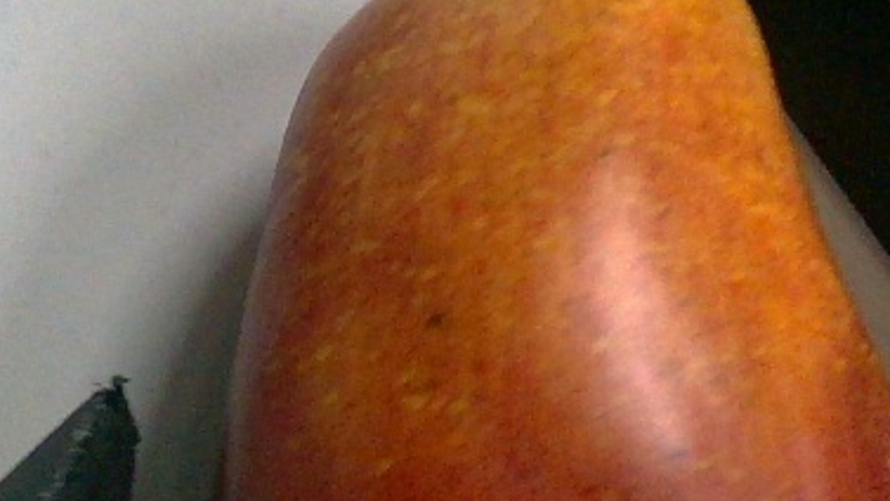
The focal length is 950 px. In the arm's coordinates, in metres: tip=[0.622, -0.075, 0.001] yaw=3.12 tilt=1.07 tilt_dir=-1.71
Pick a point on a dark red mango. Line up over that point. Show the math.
Dark red mango: at (581, 407)
Going straight down, the gripper lands at: (470, 428)
Error right in the picture ≈ -0.003 m
Error up in the picture ≈ -0.011 m, after correcting for the viewing angle (in raw pixels, the point is above the landing spot)
Picture right, in the arm's axes = (cos(yaw), sin(yaw)) = (cos(3.12), sin(3.12)) = (-1.000, 0.022)
Picture up, in the arm's axes = (-sin(yaw), cos(yaw)) = (-0.022, -1.000)
Move = error right × picture right + error up × picture up = -0.003 × (-1.000, 0.022) + (-0.011) × (-0.022, -1.000) = (0.003, 0.011) m
Goal = tip + move = (0.622, -0.075) + (0.003, 0.011) = (0.625, -0.064) m
Distance to move = √(0.003² + 0.011²) = 0.011 m
Lined up already (within 0.02 m)? 0.011 < 0.02, so yes
